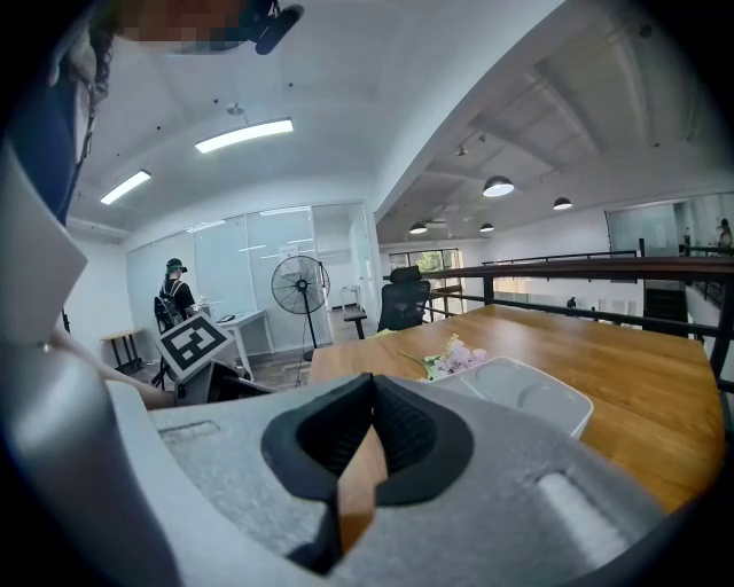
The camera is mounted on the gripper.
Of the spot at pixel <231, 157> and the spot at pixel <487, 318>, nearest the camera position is the spot at pixel <487, 318>.
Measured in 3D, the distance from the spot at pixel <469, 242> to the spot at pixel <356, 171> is 5.13 m.
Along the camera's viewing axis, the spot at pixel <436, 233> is 5.56 m out.
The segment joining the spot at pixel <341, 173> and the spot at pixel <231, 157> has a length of 2.12 m.
